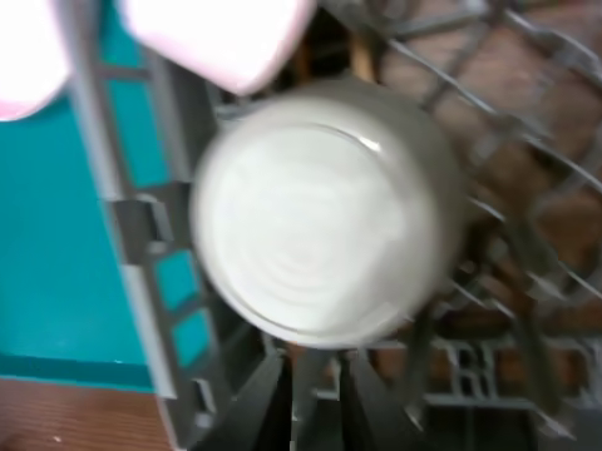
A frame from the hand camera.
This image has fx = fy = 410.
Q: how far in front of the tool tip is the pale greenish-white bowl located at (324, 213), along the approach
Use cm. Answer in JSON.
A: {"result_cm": 6.7}
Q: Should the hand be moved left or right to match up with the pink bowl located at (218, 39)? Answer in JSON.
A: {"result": "left"}
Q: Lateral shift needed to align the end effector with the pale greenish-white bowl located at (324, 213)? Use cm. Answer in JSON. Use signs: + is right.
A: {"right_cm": 0.4}
